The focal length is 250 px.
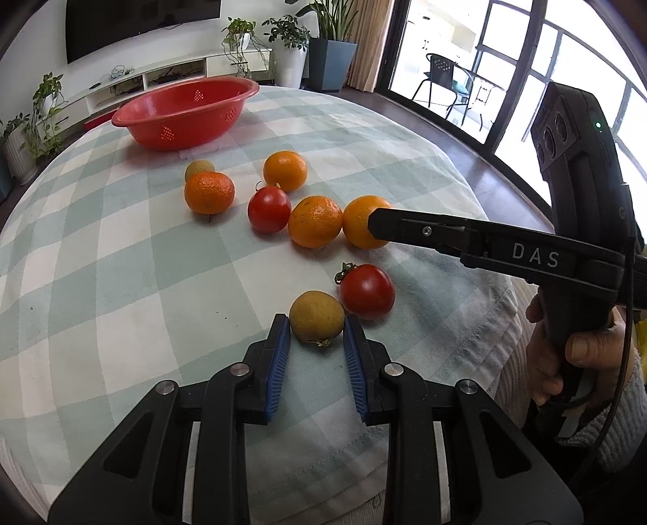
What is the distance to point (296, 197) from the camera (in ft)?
0.68

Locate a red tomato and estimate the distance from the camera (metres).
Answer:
[367,290], 0.131 metres

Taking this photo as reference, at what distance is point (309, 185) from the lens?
220 millimetres

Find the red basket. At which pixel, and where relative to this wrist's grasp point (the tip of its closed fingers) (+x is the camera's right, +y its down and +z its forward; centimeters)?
[186,112], offset (-12.2, -17.3, 5.3)

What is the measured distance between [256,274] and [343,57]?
2.41m

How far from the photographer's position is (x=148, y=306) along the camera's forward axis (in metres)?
0.13

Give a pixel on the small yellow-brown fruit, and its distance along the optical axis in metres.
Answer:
[316,316], 0.113 metres

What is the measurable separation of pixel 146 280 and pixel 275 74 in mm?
2296

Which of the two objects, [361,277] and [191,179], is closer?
[361,277]

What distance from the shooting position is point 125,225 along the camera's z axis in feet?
0.54

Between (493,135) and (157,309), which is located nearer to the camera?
(157,309)

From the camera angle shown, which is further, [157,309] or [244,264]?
[244,264]

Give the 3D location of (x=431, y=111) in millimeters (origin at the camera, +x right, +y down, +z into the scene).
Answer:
(1105, -1407, 1891)

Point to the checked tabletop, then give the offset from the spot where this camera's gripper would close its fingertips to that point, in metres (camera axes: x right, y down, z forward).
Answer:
(101, 262), offset (-0.165, -0.032, 0.010)

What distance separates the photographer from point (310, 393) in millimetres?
112

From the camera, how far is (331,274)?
0.16m

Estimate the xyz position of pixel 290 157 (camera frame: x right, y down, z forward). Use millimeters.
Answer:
(-21, -84, 194)

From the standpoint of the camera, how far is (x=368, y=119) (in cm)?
36.1

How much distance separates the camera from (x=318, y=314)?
0.11 meters

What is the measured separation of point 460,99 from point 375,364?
3050 millimetres

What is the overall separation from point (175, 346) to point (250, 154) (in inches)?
8.02
